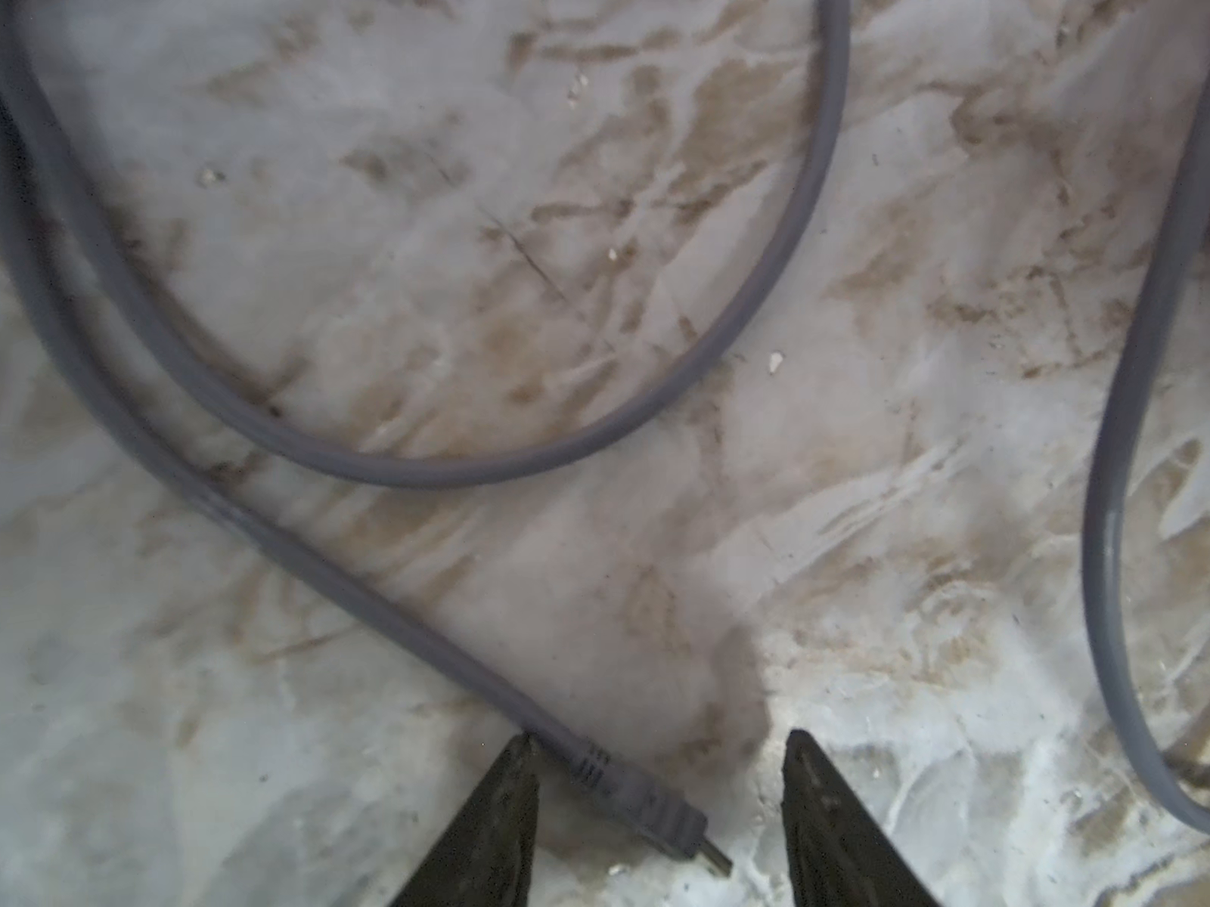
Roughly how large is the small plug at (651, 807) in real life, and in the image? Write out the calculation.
Physical span ≈ 3.8 cm
Opposite edges: (583, 757), (731, 867)
Apparent span = √((731 − 583)² + (867 − 757)²) = 184 px
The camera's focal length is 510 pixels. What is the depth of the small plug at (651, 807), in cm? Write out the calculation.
Depth = focal length × physical span ÷ apparent span = 510 × 3.8 ÷ 184 = 10.5 cm
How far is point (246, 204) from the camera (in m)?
0.085
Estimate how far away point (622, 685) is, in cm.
9.8
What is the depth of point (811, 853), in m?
0.078
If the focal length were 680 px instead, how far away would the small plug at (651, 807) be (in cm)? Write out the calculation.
Depth = focal length × physical span ÷ apparent span = 680 × 3.8 ÷ 184 = 14.0 cm
